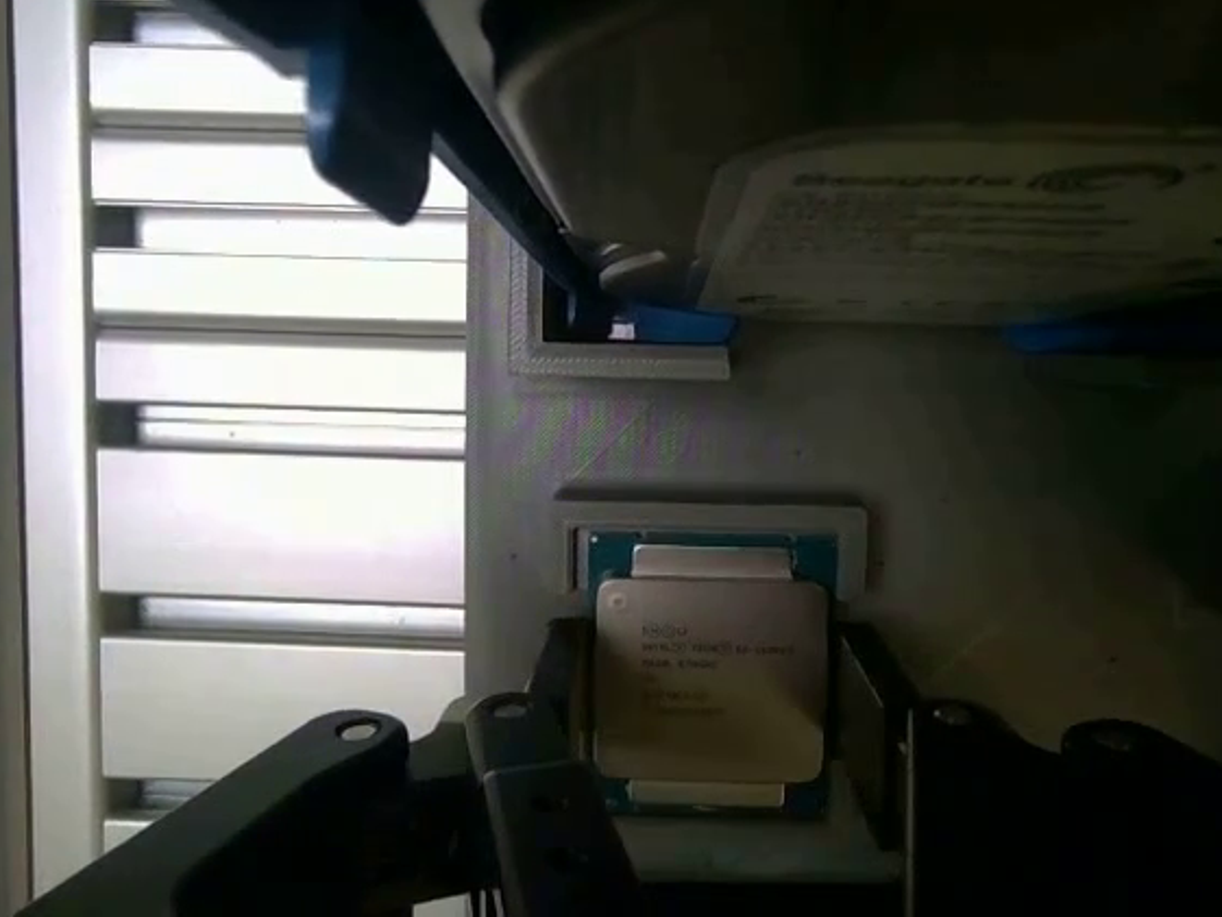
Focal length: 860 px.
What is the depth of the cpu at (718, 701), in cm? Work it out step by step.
Real size ≈ 5.2 cm
Edges: (718, 532), (718, 815)
Size in the image = 815 - 532 = 283 px
Depth = focal length × real size / size in the image = 860 × 5.2 / 283 = 15.8 cm
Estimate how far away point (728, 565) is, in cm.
15.1
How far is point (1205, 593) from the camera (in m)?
0.16
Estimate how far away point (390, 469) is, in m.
0.17
